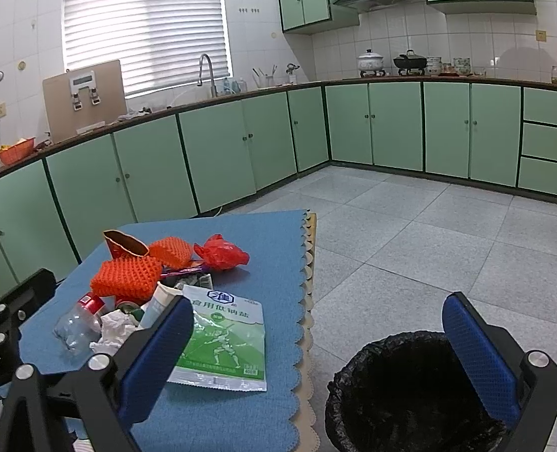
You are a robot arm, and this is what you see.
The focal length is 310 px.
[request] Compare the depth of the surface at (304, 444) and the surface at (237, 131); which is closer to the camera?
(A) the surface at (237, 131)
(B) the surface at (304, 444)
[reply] B
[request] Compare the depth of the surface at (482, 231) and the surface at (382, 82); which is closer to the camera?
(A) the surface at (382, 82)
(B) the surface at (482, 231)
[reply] B
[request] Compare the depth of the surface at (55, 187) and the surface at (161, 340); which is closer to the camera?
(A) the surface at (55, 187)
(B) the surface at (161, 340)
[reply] B
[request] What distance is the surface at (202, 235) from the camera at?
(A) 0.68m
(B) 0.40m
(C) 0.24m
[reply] A
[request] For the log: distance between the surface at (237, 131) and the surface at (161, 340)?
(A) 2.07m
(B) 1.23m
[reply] A
